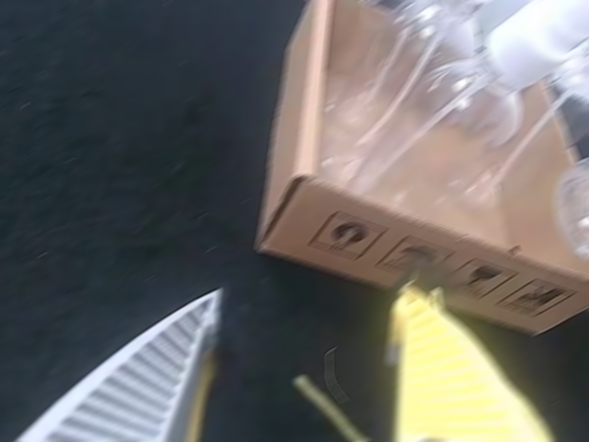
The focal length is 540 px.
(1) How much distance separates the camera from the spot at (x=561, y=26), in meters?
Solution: approximately 0.162 meters
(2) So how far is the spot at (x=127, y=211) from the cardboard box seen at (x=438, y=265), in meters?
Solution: approximately 0.131 meters
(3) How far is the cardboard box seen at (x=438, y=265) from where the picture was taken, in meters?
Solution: approximately 0.227 meters
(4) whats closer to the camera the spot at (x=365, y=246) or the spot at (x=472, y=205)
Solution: the spot at (x=365, y=246)
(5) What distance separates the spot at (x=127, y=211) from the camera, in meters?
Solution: approximately 0.221 meters
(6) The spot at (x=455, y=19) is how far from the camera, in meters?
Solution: approximately 0.216 meters
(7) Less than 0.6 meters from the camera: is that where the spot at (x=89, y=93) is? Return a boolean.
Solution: true
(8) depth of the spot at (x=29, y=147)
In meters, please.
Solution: approximately 0.220 meters
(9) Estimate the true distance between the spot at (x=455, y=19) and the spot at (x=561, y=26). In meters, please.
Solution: approximately 0.061 meters
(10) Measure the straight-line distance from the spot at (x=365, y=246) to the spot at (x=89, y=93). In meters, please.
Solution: approximately 0.145 meters
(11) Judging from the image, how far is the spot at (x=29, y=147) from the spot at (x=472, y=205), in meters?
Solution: approximately 0.229 meters
